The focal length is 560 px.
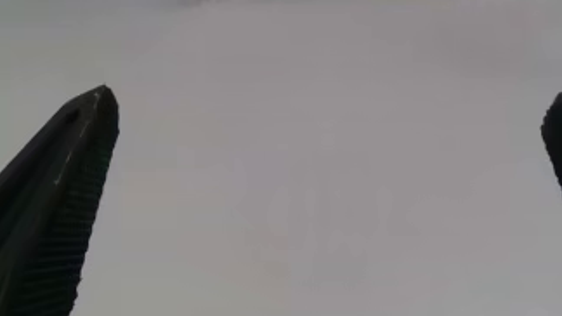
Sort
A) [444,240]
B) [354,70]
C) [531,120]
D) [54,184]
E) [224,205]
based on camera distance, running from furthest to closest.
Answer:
[354,70] → [531,120] → [224,205] → [444,240] → [54,184]

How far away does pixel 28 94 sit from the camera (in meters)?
0.38

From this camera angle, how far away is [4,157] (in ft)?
1.10

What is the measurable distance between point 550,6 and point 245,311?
0.35 m

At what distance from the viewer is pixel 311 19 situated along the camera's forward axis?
432 millimetres

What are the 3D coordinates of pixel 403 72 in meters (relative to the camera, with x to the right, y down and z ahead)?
(0.083, -0.059, 0.380)

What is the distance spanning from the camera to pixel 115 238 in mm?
287

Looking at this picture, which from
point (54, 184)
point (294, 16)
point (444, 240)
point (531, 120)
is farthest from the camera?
point (294, 16)

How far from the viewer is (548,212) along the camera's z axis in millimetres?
288

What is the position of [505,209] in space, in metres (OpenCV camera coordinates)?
(0.116, 0.026, 0.291)

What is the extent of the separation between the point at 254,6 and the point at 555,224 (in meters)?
0.28

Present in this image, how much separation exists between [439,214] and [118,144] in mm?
189

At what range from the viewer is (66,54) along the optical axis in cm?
41.3

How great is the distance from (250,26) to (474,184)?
0.21 m

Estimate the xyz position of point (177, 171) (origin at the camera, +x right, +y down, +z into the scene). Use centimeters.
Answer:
(-5.9, 0.7, 32.1)

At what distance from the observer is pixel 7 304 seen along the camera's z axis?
0.07 m

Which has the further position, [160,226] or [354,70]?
[354,70]

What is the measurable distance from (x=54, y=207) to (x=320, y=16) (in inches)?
14.69

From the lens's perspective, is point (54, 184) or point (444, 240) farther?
point (444, 240)

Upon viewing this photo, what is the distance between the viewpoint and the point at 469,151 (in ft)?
1.06

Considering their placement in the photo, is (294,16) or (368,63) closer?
(368,63)

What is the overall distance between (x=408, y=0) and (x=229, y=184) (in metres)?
0.24

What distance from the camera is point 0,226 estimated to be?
8.3cm
